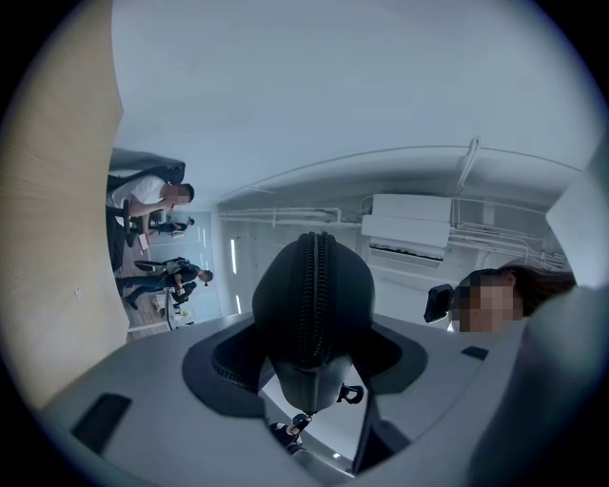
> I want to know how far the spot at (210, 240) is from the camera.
4.45 m
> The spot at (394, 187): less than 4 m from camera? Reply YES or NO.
YES
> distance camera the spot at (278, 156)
1.13 m
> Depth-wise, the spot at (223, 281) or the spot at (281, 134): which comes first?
the spot at (281, 134)
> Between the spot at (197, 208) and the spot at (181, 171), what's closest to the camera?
the spot at (181, 171)
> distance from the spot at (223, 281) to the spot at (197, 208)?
2.67 m
